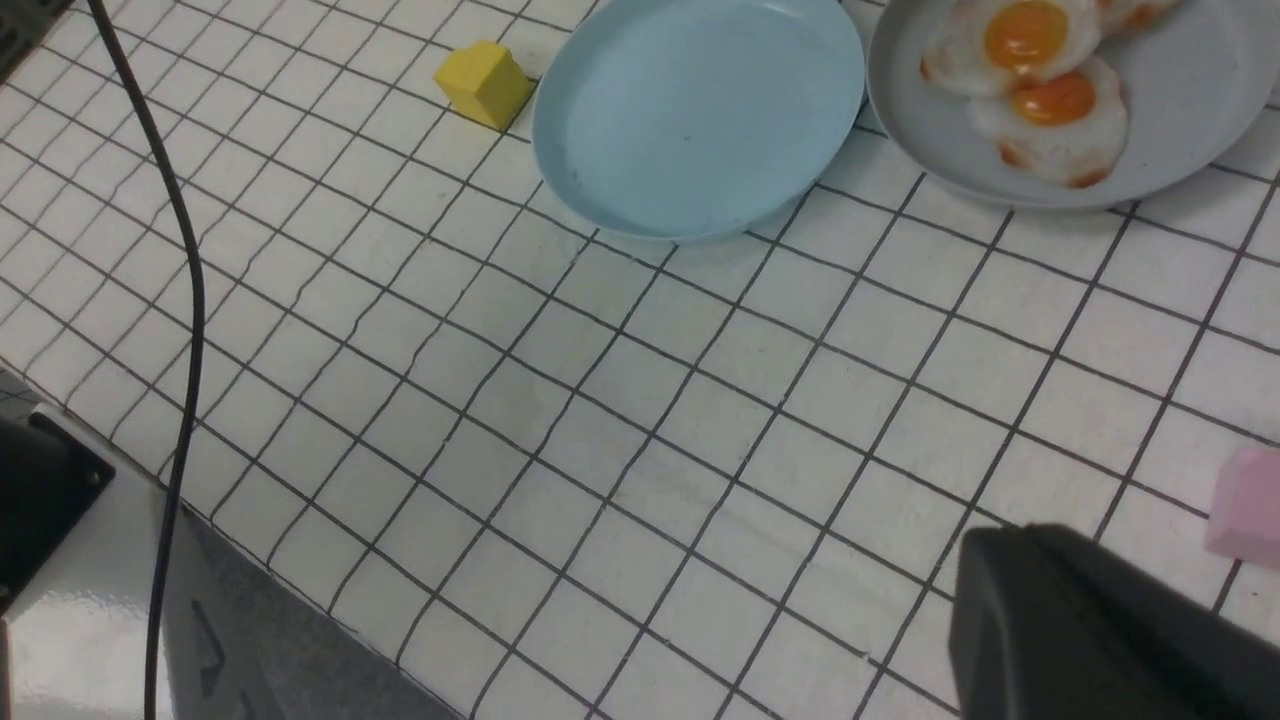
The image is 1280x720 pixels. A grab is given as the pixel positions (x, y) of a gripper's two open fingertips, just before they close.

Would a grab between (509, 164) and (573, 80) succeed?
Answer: No

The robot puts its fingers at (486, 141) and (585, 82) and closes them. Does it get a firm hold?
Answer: No

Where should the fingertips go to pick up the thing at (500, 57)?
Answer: [[442, 125], [538, 66]]

